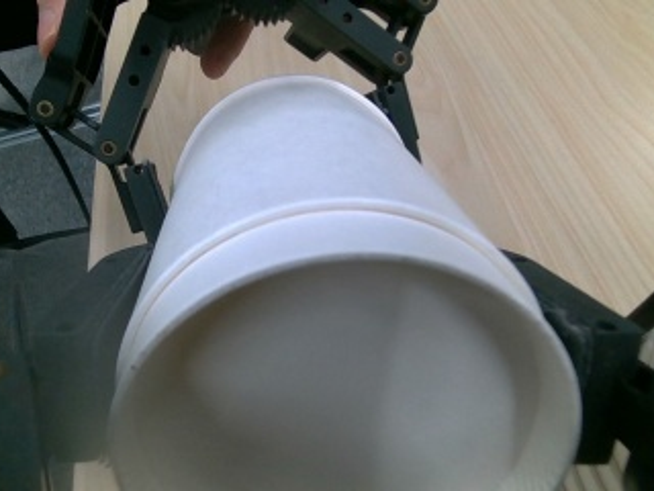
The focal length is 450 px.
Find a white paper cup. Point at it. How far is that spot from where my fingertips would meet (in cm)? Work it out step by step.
Where the fingertips would meet: at (304, 270), depth ~ 11.2 cm
White paper cup: at (344, 359), depth ~ 7.0 cm
Forward = object depth - fingertip depth = 7.0 - 11.2 = -4.2 cm
Right of the fingertips ~ 0.3 cm
Down from the fingertips ~ 1.1 cm
Total distance = sqrt(forward**2 + right**2 + down**2) = sqrt((-4.2)**2 + 0.3**2 + 1.1**2) = 4.4 cm
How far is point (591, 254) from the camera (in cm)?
24.6
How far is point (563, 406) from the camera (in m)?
0.067
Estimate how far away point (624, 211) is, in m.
0.257
